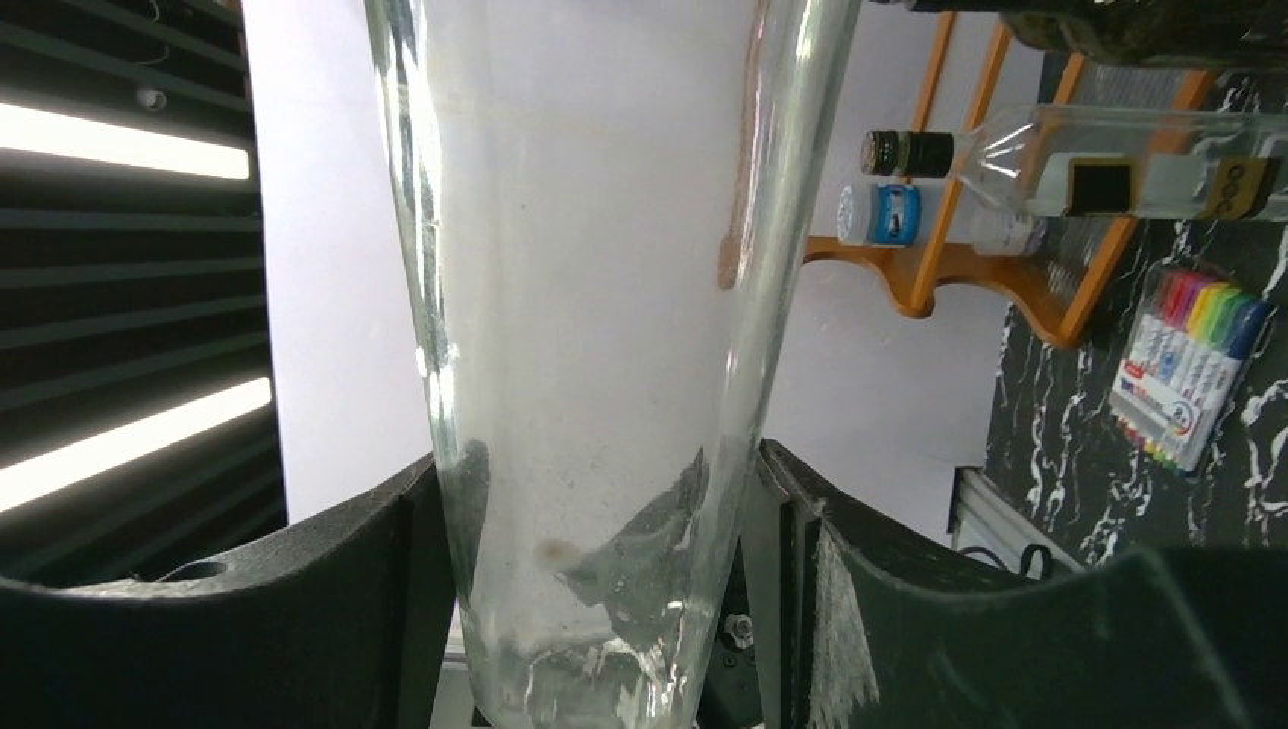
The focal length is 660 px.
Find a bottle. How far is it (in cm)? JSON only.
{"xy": [593, 274], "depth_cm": 8.4}
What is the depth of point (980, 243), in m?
0.70
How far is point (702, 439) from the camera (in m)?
0.10
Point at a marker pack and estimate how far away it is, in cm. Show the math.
Pixel: (1193, 365)
Edge pixels: (1136, 443), (1220, 278)
Span in the image = sqrt((1220 - 1136)^2 + (443 - 278)^2) = 185 px
True span: about 14.3 cm
Distance = focal length * true span / span in the image = 660 * 14.3 / 185 = 51.0 cm
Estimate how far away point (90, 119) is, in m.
1.92
